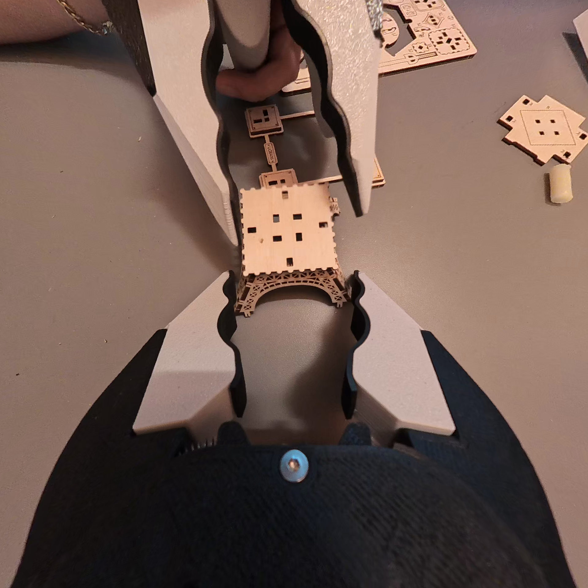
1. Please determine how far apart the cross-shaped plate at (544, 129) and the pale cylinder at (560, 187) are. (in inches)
2.1 in
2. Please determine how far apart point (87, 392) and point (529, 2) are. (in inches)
18.1 in
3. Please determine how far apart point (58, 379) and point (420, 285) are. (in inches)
8.5 in
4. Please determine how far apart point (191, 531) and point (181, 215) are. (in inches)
6.5 in
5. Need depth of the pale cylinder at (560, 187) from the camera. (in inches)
6.4 in
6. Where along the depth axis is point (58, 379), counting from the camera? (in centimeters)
13.7 cm
